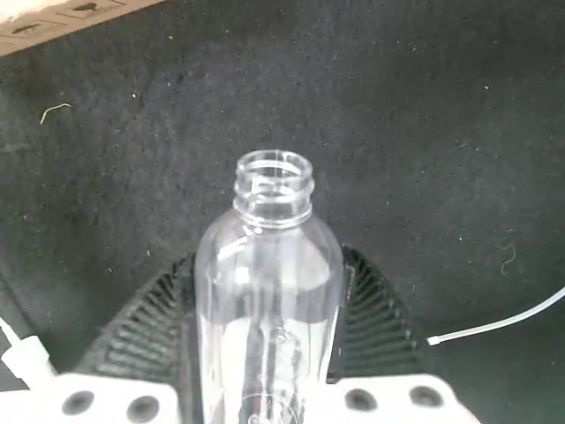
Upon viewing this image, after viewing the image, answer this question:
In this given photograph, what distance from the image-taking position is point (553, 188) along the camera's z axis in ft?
0.687

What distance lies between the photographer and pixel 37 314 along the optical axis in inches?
10.78

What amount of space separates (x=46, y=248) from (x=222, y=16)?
18.0 centimetres

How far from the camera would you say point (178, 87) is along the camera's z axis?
0.215 metres

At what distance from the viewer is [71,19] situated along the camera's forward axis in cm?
19.1

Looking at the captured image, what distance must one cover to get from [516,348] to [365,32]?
0.202 metres

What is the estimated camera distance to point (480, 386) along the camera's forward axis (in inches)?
9.90

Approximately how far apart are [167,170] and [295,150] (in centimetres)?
7.4

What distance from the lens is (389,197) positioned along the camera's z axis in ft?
0.720

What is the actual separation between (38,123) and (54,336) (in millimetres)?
146

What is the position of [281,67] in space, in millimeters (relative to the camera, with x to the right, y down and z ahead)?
(2, -71, 205)

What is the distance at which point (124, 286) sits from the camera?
259mm

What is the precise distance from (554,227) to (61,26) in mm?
275

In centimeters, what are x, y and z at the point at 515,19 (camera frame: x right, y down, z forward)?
(11.1, -8.8, 18.7)

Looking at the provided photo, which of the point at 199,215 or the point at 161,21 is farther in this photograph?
the point at 199,215

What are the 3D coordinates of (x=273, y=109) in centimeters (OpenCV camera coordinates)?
(-0.2, -5.1, 21.2)

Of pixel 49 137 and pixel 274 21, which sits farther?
pixel 49 137

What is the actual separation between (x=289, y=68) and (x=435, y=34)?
72mm

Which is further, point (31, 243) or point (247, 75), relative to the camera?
point (31, 243)

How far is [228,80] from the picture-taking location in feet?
0.689

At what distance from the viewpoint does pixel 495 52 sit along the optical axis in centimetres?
19.2
